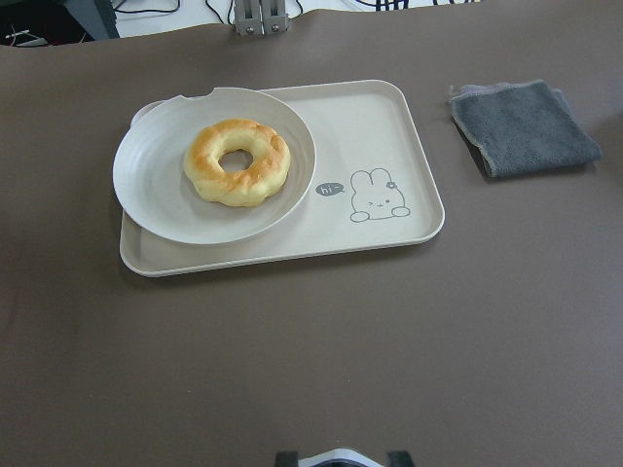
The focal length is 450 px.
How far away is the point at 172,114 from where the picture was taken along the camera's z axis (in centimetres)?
48.8

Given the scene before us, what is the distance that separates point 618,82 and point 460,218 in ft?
0.975

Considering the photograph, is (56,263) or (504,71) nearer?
(56,263)

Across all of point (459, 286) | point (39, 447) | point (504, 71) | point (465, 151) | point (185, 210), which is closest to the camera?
point (39, 447)

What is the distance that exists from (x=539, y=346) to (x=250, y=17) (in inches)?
19.29

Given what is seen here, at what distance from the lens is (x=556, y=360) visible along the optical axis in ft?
1.223

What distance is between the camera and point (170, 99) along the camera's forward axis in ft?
1.596

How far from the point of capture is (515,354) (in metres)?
0.375

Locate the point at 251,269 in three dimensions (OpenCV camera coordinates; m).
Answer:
(-0.056, 0.030, 0.417)

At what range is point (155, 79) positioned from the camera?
54.8 centimetres

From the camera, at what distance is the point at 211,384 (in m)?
0.364

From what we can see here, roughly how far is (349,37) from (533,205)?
1.036ft

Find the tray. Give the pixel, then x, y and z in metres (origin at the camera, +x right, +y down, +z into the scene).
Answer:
(389, 127), at (0.086, -0.120, 0.503)

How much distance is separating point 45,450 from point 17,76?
0.447 metres

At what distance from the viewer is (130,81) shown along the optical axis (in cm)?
54.6

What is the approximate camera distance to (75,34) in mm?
673

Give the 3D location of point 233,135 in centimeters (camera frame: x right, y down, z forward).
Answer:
(-8.0, -10.2, 45.8)

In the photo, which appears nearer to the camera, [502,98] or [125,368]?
[125,368]
